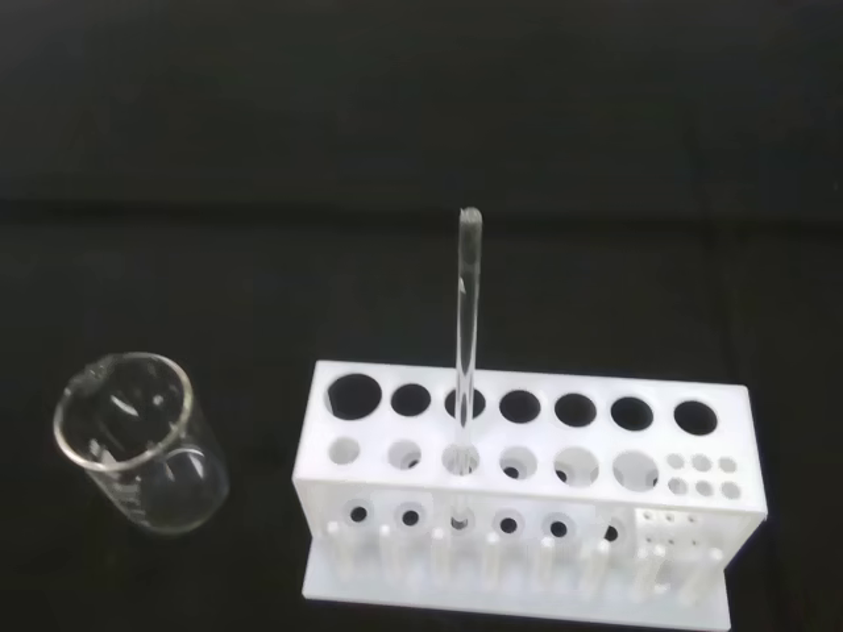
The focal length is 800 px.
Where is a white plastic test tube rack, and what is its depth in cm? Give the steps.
Location: (527, 494)
Opposite edges: (293, 481), (766, 511)
Span in pixels = √((766 - 293)² + (511 - 481)²) = 474 px
Physical span ≈ 22.5 cm
Distance from the camera = focal length × physical span / span in pixels = 800 × 22.5 / 474 = 38.0 cm
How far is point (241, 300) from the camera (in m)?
0.571
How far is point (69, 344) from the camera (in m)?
0.551
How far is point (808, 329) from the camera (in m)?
0.546
